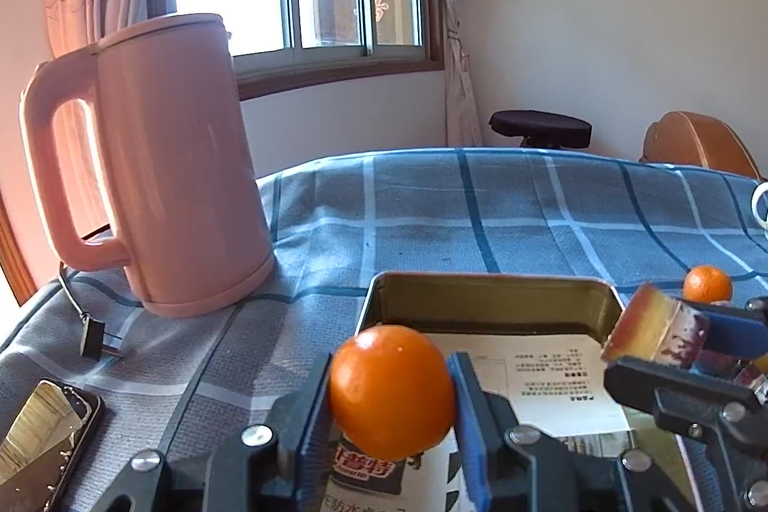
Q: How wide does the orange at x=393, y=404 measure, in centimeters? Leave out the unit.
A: 3.4
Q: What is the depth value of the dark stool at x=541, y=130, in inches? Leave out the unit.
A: 71.8
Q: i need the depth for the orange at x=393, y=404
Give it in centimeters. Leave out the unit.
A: 9.1
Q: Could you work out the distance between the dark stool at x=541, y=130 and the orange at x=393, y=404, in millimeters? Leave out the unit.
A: 2062
